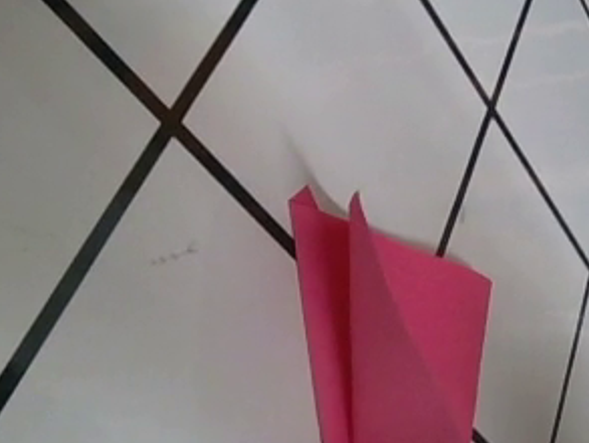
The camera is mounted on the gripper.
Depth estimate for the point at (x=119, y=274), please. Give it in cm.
15.9 cm

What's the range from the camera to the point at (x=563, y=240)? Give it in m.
0.310 m

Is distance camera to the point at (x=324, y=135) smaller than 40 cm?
Yep

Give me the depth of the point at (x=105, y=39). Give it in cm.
16.1 cm

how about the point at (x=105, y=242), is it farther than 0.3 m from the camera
Nope

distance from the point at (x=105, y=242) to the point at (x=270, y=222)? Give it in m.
0.046 m

